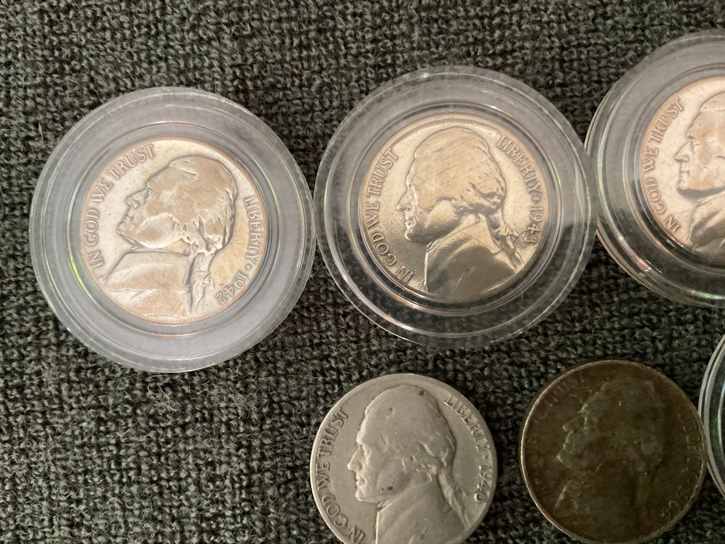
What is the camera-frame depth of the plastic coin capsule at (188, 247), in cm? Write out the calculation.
Edge pixels: (29, 229), (315, 229)
True size parallel to the image plane: about 3.3 cm
Size in the image = 315 - 29 = 286 px
Focal length: about 610 px
Depth = focal length * true size / size in the image = 610 * 3.3 / 286 = 7.0 cm
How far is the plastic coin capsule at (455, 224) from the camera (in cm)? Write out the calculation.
Edge pixels: (314, 205), (597, 205)
True size parallel to the image plane: about 3.3 cm
Size in the image = 597 - 314 = 283 px
Depth = focal length * true size / size in the image = 610 * 3.3 / 283 = 7.1 cm
